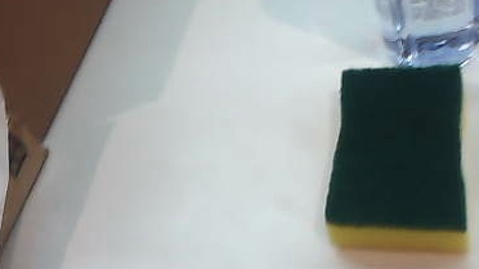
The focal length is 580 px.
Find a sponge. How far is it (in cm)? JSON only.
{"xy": [397, 184], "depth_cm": 29.5}
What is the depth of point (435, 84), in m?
0.324
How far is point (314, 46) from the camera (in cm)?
40.4
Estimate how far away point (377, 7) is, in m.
0.350
